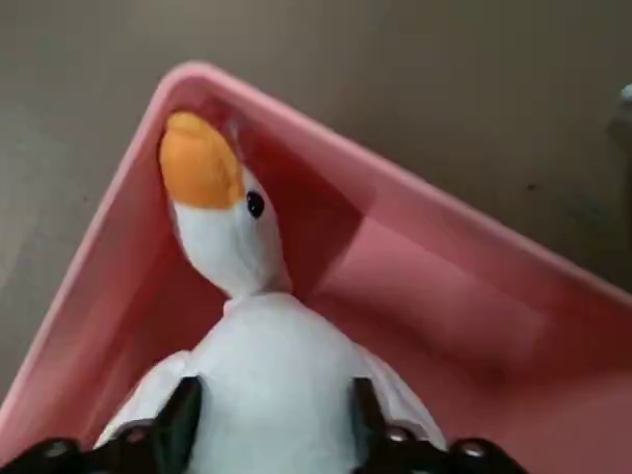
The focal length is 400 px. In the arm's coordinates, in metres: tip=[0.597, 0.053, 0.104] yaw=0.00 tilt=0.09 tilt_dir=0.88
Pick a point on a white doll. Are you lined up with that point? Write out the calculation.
White doll: pixel (268, 416)
Where the gripper would land: (278, 392)
Error right in the picture ~ -0.003 m
Error up in the picture ~ 0.002 m
Picture right, in the arm's axes = (cos(yaw), sin(yaw)) = (cos(0.00), sin(0.00)) = (1.000, 0.000)
Picture up, in the arm's axes = (-sin(yaw), cos(yaw)) = (0.000, 1.000)
Move = error right * picture right + error up * picture up = -0.003 * (1.000, 0.000) + 0.002 * (0.000, 1.000) = (-0.003, 0.002) m
Target = tip + move = (0.597, 0.053) + (-0.003, 0.002) = (0.594, 0.055) m
Length of the move = sqrt((-0.003)**2 + 0.002**2) = 0.004 m
Lined up (within 0.02 m)? 0.004 < 0.02, so yes
